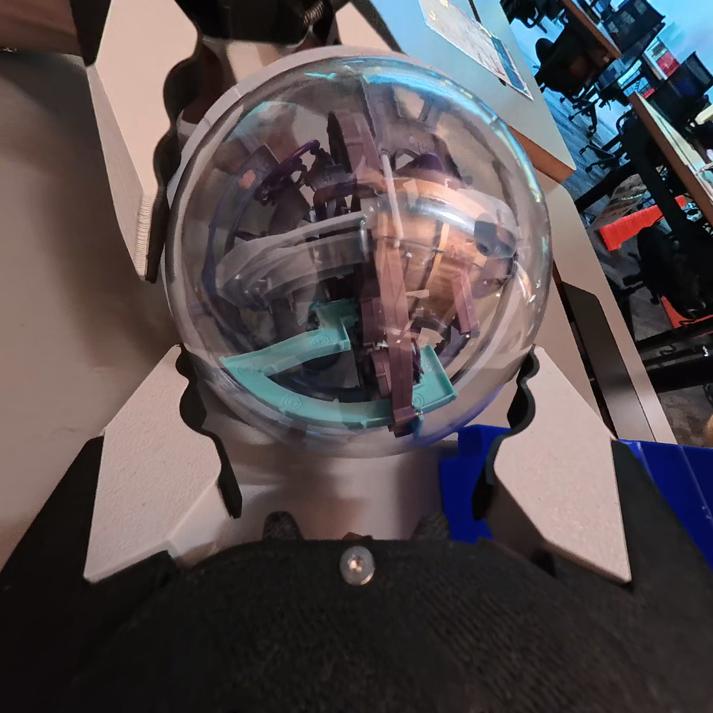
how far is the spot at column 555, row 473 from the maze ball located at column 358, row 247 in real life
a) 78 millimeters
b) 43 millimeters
a)
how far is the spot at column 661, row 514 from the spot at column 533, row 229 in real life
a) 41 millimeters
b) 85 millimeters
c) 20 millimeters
b)
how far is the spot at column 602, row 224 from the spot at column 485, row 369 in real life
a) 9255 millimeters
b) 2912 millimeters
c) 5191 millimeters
b)
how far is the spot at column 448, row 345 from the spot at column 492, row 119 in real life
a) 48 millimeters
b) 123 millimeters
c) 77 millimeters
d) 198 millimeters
c)
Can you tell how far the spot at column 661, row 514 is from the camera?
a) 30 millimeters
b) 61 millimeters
b)
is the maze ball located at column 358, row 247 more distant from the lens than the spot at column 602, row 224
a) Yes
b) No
b)
